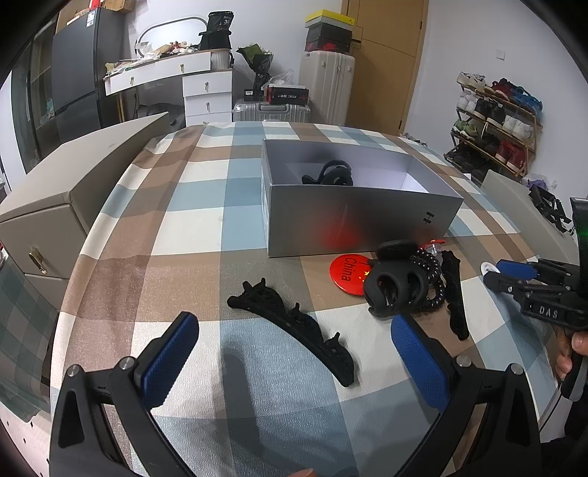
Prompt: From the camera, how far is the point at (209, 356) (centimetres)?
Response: Around 11.8 cm

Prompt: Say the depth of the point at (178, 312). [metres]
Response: Around 0.135 m

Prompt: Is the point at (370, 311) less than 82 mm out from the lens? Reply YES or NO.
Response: NO

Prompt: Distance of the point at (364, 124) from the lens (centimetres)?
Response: Around 193.9 cm

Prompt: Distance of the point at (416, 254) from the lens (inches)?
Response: Around 7.4 in

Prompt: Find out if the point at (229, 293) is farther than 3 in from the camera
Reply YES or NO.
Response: YES

